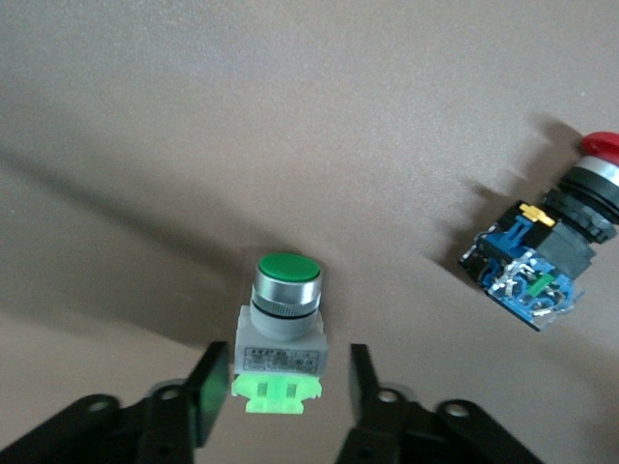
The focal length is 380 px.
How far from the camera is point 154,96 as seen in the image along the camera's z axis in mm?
134

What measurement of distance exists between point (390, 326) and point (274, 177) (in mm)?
90

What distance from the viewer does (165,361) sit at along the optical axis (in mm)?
173

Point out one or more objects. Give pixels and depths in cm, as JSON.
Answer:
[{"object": "red-capped button", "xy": [541, 252], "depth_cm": 14.0}, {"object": "green-capped button", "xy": [285, 323], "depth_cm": 14.2}]

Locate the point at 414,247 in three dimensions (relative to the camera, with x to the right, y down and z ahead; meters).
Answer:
(0.045, 0.005, 0.165)

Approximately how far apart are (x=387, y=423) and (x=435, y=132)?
107 mm

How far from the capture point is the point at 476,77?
14.2 centimetres

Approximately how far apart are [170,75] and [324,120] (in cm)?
5.7

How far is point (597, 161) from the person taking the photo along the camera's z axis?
0.454ft

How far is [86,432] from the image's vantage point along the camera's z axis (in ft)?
0.317

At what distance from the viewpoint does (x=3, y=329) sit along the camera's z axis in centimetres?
16.0

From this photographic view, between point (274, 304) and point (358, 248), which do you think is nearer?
point (274, 304)

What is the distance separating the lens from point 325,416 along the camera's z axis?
0.638 feet

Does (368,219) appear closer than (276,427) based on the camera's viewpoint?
Yes

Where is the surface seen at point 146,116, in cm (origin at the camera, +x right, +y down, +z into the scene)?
(-6.1, -4.4, 13.6)

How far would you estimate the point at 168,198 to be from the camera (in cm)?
14.7

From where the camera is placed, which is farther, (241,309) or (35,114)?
(241,309)

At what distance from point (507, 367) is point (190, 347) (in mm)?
161
